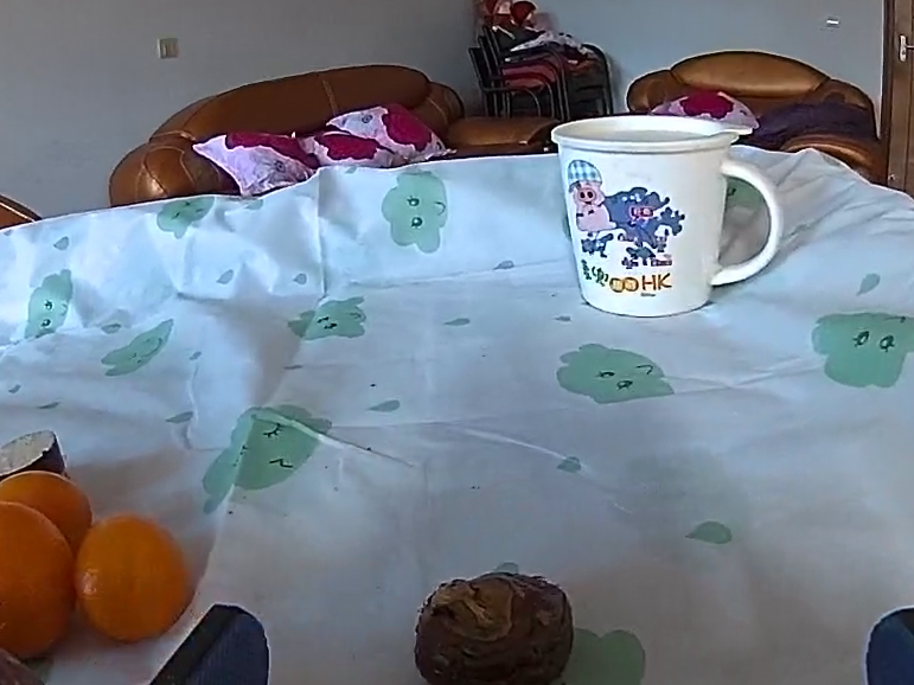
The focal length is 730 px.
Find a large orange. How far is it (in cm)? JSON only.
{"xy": [130, 569], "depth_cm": 17.2}
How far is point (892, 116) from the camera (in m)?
3.71
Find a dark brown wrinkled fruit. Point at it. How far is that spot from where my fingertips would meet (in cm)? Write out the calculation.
Where the fingertips would meet: pixel (570, 605), depth ≈ 12.9 cm
Dark brown wrinkled fruit: pixel (499, 633), depth ≈ 16.0 cm
Forward = object depth − fingertip depth = 16.0 − 12.9 = 3.1 cm
Right of the fingertips ≈ -1.6 cm
Down from the fingertips ≈ 1.6 cm
Distance = √(forward² + right² + down²) = √(3.1² + (-1.6)² + 1.6²) = 3.8 cm
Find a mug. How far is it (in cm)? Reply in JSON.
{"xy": [645, 184], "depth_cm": 34.3}
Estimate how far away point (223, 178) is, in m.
2.37
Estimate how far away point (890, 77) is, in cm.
361.5
